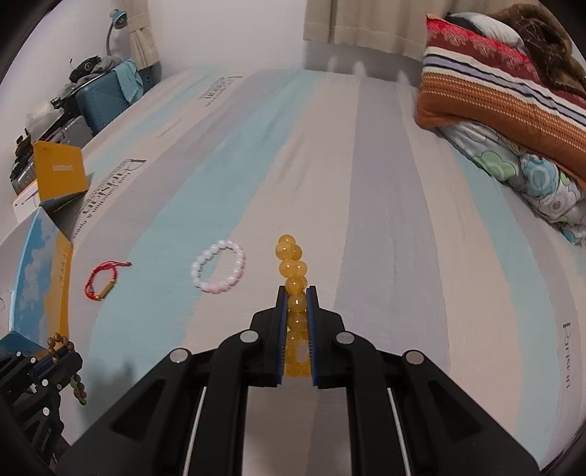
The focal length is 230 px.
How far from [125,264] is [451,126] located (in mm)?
818

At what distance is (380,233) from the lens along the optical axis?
30.9 centimetres

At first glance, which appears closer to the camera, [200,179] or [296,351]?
[296,351]

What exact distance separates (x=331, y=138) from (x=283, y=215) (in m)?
0.262

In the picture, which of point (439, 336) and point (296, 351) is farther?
point (439, 336)

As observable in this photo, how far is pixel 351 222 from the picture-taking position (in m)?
0.321

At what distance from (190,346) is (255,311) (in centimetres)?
8.5

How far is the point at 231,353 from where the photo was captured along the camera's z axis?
6.4 centimetres

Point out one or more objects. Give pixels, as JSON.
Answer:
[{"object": "pillow", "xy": [513, 102]}, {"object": "yellow bead bracelet", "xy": [292, 256]}, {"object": "red cord bracelet", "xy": [102, 280]}, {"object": "pink-white bead bracelet", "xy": [219, 271]}, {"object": "wooden bracelet", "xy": [59, 340]}, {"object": "blue suitcase", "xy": [102, 98]}]

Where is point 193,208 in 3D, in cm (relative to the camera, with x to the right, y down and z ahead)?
(-16.8, -4.9, 32.8)

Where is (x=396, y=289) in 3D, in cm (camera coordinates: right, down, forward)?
(11.8, 6.2, 25.4)

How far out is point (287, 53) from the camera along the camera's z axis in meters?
0.749

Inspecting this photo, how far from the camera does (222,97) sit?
64.2cm

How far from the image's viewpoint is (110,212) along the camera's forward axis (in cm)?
32.3

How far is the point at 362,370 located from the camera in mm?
57

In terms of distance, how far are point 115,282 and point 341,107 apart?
686mm

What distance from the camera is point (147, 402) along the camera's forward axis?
0.041 m

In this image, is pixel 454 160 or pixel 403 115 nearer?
pixel 454 160
